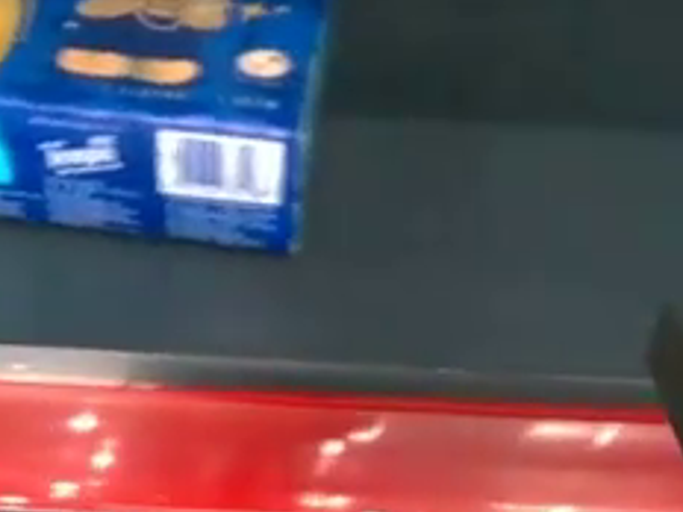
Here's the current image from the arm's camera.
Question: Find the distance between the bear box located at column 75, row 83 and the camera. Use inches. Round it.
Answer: The depth is 12 in.

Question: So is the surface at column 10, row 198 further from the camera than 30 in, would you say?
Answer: no

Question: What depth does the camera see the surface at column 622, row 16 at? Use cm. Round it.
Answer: Roughly 50 cm.

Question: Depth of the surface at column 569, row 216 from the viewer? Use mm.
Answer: The depth is 366 mm.

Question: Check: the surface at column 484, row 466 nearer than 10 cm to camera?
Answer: no

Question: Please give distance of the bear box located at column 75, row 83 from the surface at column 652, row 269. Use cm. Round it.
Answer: roughly 20 cm

